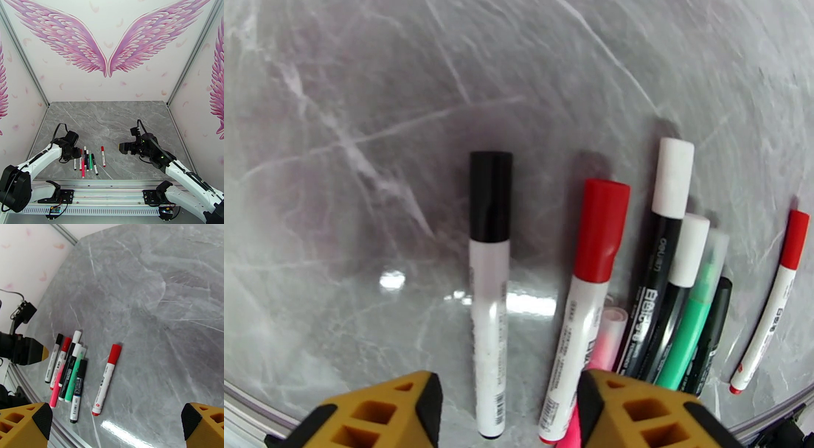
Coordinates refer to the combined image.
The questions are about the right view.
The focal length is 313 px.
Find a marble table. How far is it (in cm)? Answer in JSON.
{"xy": [335, 147], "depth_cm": 10.5}
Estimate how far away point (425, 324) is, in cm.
13.1
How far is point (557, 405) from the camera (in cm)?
13.4
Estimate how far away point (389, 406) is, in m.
0.069
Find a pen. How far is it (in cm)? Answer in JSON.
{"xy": [488, 332], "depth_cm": 11.7}
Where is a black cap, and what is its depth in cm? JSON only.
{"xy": [490, 195], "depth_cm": 10.2}
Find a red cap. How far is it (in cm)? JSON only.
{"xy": [600, 229], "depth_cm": 10.9}
